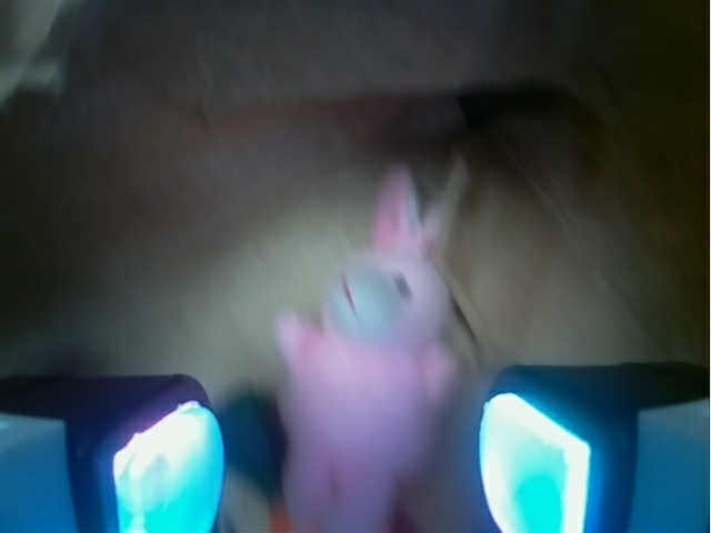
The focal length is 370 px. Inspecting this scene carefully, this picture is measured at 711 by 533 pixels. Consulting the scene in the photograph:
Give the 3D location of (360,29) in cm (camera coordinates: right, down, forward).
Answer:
(0.5, -4.9, 7.1)

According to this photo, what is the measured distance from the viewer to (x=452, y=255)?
0.121 meters

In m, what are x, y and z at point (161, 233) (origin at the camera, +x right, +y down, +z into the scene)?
(-0.059, -0.013, 0.120)

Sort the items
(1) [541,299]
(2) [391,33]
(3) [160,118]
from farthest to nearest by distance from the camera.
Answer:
(1) [541,299] > (3) [160,118] > (2) [391,33]

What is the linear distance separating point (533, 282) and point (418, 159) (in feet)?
0.192

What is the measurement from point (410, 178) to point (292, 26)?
70 mm

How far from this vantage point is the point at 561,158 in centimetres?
11.9

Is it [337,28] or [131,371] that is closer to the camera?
[337,28]

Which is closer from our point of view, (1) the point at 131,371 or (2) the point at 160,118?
(2) the point at 160,118

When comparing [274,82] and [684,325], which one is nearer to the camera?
[274,82]

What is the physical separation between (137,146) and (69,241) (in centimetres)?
3.6

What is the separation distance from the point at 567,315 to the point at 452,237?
47 millimetres

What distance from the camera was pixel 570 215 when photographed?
0.124 meters

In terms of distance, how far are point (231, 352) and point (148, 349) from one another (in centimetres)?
3.0

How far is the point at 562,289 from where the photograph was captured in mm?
122

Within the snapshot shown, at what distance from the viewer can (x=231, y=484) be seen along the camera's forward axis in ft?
0.372

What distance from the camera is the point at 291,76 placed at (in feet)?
0.276

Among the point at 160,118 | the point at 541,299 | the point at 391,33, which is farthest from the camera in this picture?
the point at 541,299

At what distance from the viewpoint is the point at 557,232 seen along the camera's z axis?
125mm

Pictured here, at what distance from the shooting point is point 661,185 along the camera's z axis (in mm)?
106

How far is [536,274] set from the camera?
0.123m

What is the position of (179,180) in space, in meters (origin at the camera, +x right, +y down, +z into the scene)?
(-0.050, -0.029, 0.114)

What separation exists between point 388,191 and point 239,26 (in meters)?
0.074
